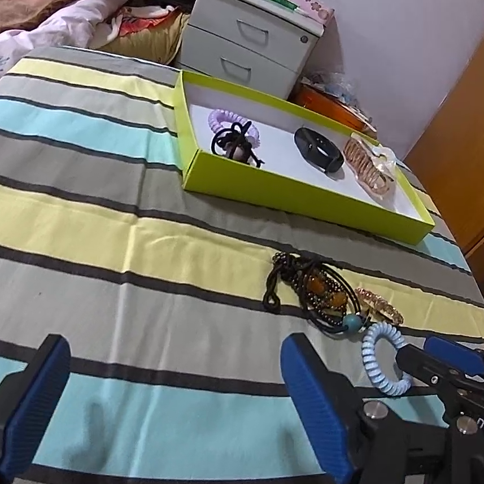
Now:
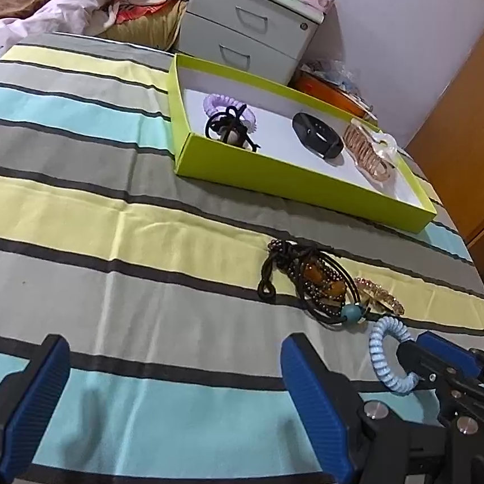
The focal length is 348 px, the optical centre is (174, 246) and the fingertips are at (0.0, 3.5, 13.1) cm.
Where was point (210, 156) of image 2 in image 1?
[217, 171]
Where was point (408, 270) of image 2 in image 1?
[407, 281]
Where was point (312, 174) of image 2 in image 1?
[314, 189]
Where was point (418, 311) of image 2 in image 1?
[416, 320]
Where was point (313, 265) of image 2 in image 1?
[316, 276]
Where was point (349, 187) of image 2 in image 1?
[349, 200]
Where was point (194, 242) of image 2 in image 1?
[202, 255]
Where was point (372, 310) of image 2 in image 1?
[372, 319]
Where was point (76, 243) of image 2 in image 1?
[89, 255]
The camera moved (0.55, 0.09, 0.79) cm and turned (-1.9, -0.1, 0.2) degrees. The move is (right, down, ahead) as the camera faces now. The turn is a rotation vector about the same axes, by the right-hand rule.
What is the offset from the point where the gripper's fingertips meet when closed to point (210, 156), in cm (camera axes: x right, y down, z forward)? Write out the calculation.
Same point in image 1: (217, 171)
Lens distortion: small
Without the rotation = (217, 171) rotated by (1.9, 0.1, -0.2) degrees = (218, 159)
Disparity in x = 218 - 210 = 8 px, too small to triangulate
Depth ≈ 22.1 cm
Right of the camera ≈ 2.4 cm
Down from the camera ≈ -5.9 cm
From the fingertips = (right, down, depth) - fingertips = (2.4, -5.9, 22.1) - (0.0, 3.5, 13.1) = (2.4, -9.4, 9.0) cm
Between the fingers? no
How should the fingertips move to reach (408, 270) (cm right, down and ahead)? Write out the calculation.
Same point in image 1: (407, 281)
Lens distortion: too large to triangulate
Depth ≈ 26.1 cm
Right of the camera ≈ 21.1 cm
Down from the camera ≈ 2.2 cm
From the fingertips = (right, down, depth) - fingertips = (21.1, 2.2, 26.1) - (0.0, 3.5, 13.1) = (21.1, -1.3, 13.0) cm
Between the fingers? no
